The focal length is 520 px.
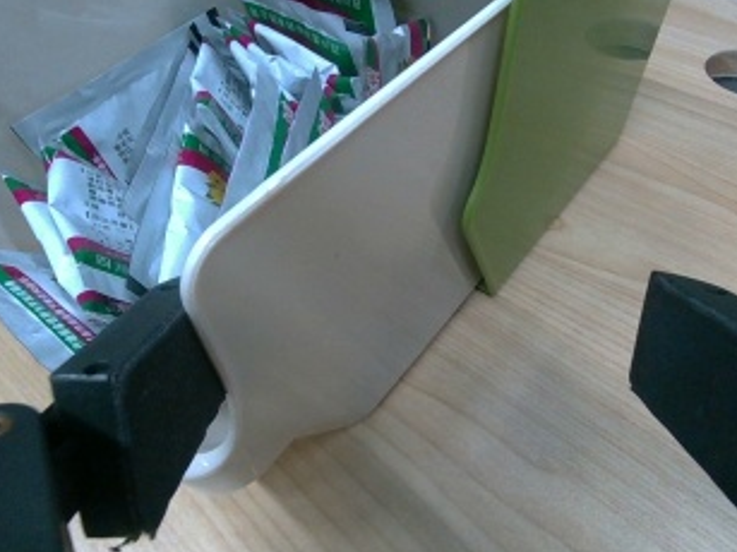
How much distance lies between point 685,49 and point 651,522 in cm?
27.5

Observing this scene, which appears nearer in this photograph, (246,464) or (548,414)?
(246,464)

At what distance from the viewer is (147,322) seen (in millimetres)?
70

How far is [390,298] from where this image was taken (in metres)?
0.136

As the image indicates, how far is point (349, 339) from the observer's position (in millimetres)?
129

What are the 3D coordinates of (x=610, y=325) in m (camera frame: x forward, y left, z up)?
(0.188, -0.089, -0.018)

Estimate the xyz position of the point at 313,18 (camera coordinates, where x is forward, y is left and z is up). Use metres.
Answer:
(0.199, 0.021, 0.099)

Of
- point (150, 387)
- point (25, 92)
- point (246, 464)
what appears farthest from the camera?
point (25, 92)

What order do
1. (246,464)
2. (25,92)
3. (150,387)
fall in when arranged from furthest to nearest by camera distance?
(25,92) → (246,464) → (150,387)

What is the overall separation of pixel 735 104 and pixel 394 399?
24.0 cm

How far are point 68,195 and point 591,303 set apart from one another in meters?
0.189

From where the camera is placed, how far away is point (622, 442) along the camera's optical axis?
16.2 centimetres

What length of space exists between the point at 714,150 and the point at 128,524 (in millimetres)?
280

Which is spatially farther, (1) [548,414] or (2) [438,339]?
(2) [438,339]

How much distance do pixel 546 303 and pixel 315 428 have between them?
0.102 meters

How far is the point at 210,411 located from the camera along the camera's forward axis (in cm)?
8.0

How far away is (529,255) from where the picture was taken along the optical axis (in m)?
0.211

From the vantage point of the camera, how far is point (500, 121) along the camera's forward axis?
121 mm

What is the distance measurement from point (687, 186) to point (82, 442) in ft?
0.825

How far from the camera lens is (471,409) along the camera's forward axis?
0.172 m

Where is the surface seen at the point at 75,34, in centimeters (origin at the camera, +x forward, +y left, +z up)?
(17.2, 9.6, 7.9)

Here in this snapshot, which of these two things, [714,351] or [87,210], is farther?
[87,210]

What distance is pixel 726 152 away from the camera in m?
0.242
